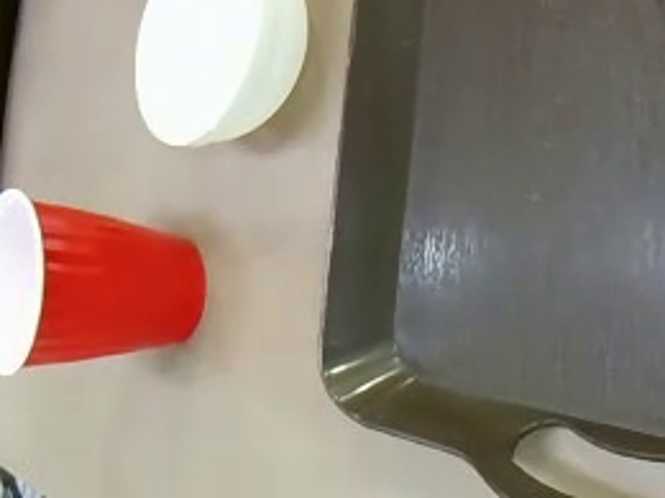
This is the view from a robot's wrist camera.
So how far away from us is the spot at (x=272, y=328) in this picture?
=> 0.463m
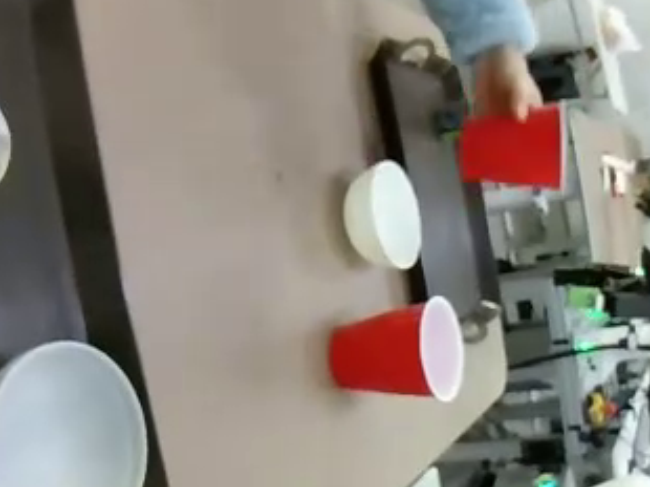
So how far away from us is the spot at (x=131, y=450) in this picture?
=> 0.422m
